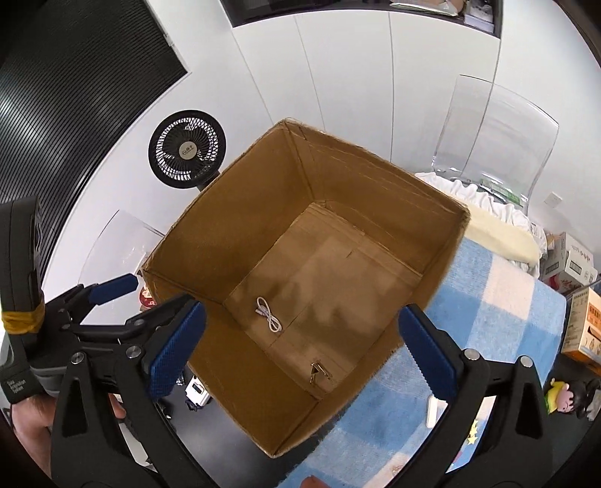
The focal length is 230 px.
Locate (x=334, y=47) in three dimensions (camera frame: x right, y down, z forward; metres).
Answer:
(0.146, -0.837, 0.758)

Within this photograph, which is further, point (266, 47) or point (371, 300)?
point (266, 47)

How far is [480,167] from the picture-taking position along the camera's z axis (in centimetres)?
65.9

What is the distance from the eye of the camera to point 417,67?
0.647 meters

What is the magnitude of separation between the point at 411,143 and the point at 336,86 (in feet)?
1.584

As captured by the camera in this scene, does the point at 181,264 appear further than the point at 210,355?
Yes

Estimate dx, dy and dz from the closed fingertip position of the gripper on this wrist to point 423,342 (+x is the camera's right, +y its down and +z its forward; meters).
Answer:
(0.051, 0.008, -0.048)

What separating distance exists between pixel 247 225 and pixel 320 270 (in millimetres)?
148

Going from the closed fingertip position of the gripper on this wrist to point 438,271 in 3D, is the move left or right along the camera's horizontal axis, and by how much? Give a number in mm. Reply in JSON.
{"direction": "right", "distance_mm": 132}

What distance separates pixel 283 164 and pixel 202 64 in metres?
1.049

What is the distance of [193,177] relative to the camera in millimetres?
606

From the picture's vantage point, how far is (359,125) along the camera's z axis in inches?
44.75

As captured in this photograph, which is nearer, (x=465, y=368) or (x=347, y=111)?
(x=465, y=368)

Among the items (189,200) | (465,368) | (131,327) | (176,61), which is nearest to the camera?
(465,368)

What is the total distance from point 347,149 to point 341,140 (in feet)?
0.053

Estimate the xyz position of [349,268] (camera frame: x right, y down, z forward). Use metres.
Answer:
(0.084, 0.053, 0.395)

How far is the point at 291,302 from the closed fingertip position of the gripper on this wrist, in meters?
0.276

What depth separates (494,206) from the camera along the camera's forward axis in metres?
0.636

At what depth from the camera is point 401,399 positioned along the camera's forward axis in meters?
0.282

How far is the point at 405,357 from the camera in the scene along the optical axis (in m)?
0.313

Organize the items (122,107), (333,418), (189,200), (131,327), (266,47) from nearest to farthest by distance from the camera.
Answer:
(131,327), (333,418), (122,107), (266,47), (189,200)

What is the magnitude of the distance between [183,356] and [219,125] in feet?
2.047

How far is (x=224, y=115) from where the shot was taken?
1.162m

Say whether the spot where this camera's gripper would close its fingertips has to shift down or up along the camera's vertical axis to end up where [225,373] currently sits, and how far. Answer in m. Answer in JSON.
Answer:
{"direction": "down", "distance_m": 0.113}

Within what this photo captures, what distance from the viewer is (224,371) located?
217 millimetres

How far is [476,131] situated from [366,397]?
1061 millimetres

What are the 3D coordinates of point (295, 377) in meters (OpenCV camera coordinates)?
(-0.009, 0.231, 0.334)
